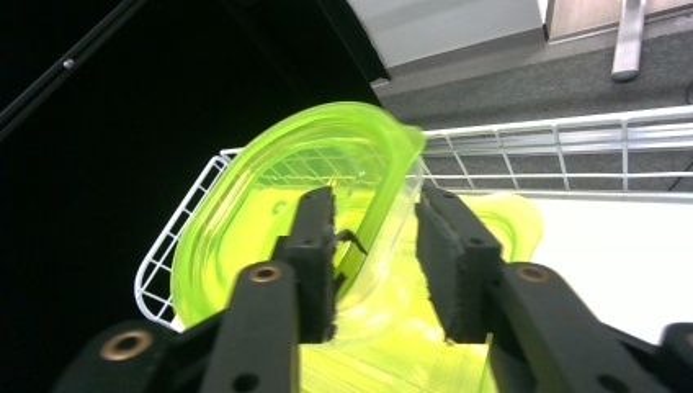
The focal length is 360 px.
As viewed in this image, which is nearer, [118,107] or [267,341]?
[267,341]

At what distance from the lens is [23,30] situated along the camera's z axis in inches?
34.21

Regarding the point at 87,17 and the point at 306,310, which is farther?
the point at 87,17

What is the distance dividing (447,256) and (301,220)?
36 millimetres

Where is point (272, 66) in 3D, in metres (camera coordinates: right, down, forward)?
(-0.285, -0.502, 1.374)

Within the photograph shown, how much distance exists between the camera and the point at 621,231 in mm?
164

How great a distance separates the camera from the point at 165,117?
110.9 centimetres

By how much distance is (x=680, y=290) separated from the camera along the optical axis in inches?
5.56

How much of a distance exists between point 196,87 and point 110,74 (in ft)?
0.812

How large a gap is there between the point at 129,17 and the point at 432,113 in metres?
1.170

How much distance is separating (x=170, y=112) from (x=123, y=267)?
494mm

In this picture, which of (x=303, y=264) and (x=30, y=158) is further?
(x=30, y=158)

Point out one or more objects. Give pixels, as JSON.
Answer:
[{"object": "green lid", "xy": [286, 203]}]

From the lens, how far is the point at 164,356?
56 millimetres

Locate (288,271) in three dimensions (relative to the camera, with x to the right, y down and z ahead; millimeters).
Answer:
(-12, 15, 73)

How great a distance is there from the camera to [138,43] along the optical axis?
103.6cm

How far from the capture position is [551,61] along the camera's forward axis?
1.387 m

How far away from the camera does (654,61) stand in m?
1.154
